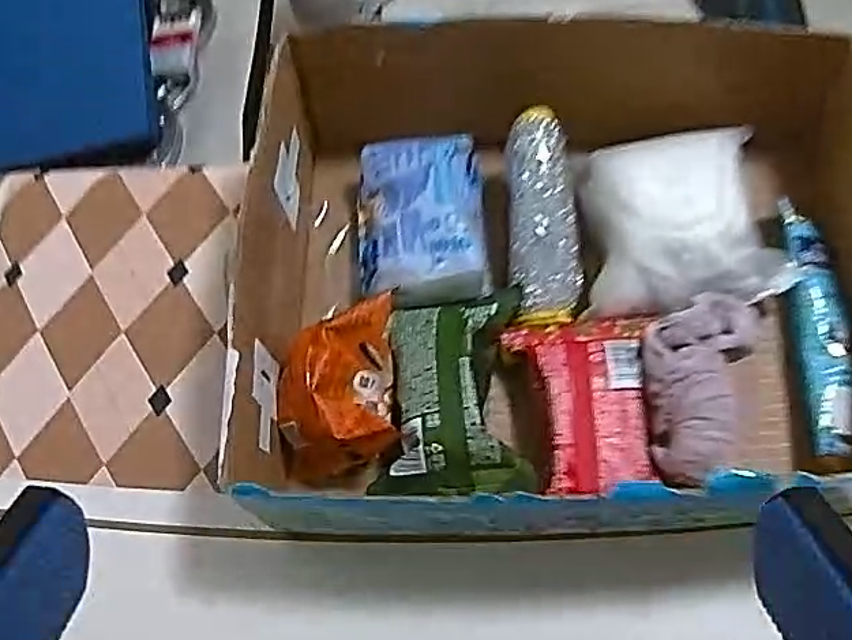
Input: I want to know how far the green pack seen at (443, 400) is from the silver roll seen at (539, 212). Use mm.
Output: 125
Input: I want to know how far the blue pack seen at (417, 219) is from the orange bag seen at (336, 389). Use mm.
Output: 106
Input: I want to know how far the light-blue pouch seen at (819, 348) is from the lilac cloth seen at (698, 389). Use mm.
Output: 91
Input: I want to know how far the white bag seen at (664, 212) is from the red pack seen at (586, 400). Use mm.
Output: 111
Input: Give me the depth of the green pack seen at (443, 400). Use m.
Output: 0.402
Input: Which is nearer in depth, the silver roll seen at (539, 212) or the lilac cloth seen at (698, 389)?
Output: lilac cloth
